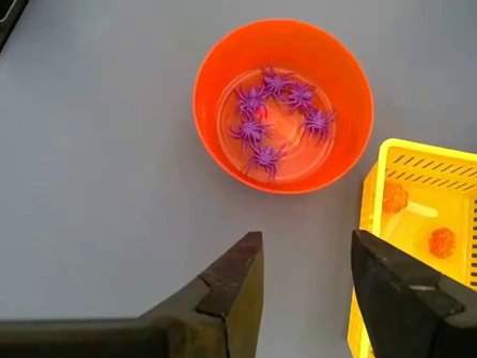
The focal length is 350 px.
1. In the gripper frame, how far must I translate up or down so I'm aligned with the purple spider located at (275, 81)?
You need 43 mm up.
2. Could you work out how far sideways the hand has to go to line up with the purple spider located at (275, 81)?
Approximately 8 mm left.
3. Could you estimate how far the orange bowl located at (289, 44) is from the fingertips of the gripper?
About 188 mm from the orange bowl located at (289, 44).
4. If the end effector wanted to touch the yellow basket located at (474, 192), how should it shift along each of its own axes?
The fingertips will meet the yellow basket located at (474, 192) after a gripper-frame move of 145 mm right, 37 mm down and 156 mm forward.
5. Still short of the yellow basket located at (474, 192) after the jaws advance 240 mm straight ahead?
no
